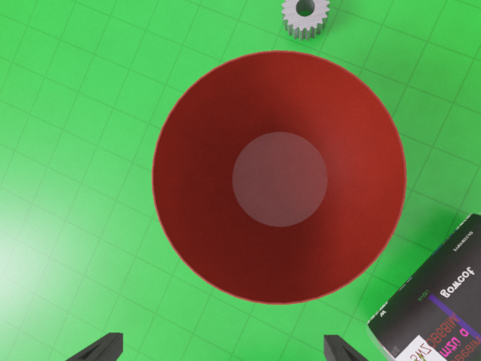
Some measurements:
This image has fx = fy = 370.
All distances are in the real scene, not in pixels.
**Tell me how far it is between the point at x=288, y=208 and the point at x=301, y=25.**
Around 0.150 m.

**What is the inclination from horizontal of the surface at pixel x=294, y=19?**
Around 0 degrees.

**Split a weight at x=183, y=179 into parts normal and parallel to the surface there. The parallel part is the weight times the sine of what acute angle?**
Around 67 degrees.

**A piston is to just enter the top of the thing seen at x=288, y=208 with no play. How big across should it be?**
Around 0.158 m.

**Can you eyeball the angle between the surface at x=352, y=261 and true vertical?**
Around 14 degrees.

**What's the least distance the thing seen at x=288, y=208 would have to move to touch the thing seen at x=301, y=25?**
Around 0.055 m.

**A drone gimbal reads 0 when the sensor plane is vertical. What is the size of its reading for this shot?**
Around 81 degrees.

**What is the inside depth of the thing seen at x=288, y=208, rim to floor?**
Around 0.084 m.

